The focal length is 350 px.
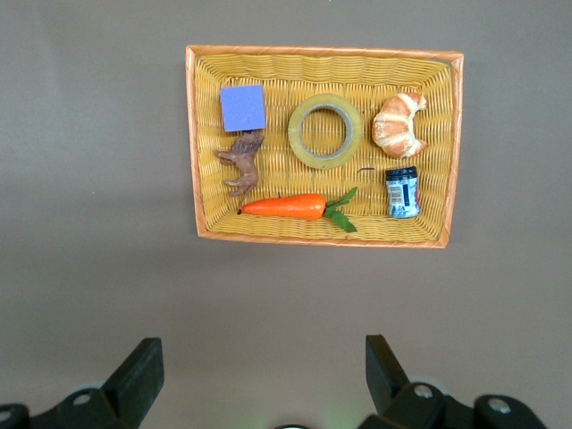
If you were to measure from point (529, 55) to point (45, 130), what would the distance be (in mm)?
792

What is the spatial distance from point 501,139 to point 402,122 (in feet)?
0.602

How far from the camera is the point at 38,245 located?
2.018 feet

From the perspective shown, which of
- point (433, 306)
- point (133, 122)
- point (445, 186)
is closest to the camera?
point (445, 186)

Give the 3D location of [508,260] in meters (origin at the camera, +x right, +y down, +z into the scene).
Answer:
(0.384, 0.078, 0.596)

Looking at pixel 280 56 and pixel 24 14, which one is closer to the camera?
pixel 280 56

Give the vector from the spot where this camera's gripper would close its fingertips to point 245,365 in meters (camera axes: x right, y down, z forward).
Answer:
(-0.070, 0.223, 0.485)

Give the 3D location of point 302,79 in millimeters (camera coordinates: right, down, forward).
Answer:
(23, -214, 542)

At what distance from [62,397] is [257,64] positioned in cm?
72.3

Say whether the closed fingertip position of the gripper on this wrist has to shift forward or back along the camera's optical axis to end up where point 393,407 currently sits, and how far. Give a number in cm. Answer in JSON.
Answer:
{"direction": "back", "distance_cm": 6.6}

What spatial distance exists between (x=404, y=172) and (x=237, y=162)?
262 millimetres

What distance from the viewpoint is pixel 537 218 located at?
0.580m

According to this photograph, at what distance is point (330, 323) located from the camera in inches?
24.71

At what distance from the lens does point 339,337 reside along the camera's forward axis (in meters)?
0.632

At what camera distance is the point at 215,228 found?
549 millimetres

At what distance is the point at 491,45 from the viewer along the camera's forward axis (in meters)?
0.530

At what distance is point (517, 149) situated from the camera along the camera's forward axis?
22.02 inches

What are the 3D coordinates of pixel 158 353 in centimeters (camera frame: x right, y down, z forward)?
(-5.5, 5.9, 14.7)

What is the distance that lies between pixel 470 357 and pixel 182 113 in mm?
671

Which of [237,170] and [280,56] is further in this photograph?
[237,170]

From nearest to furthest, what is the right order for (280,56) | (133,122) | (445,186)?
1. (280,56)
2. (445,186)
3. (133,122)

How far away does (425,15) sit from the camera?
52.5 cm

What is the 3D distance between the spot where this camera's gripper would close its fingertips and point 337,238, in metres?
0.394

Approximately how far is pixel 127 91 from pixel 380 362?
58.7 cm

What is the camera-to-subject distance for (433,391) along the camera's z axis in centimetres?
10.4

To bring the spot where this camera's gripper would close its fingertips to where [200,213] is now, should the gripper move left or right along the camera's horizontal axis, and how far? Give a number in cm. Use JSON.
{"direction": "left", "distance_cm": 12.4}

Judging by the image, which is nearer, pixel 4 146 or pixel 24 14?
pixel 24 14
